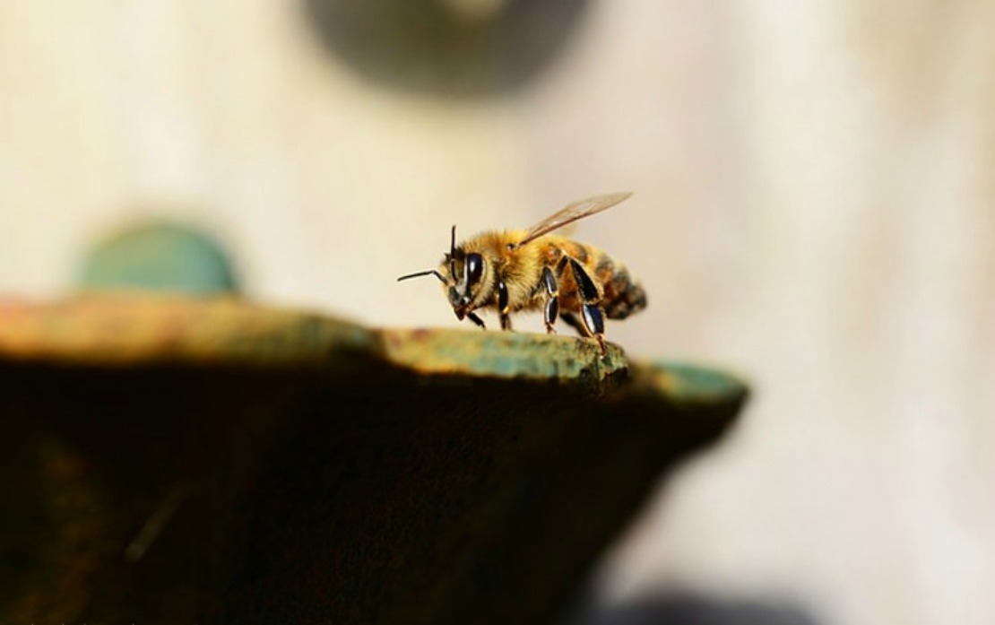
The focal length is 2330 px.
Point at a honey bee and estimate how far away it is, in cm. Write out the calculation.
Pixel: (540, 274)
Edge pixels: (397, 279), (638, 282)
Apparent size = √((638 − 397)² + (282 − 279)²) = 241 px
Physical size ≈ 1.5 cm
Distance = focal length × physical size / apparent size = 2330 × 1.5 / 241 = 14.5 cm
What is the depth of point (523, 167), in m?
0.173
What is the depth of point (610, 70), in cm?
17.3
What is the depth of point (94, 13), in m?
0.175
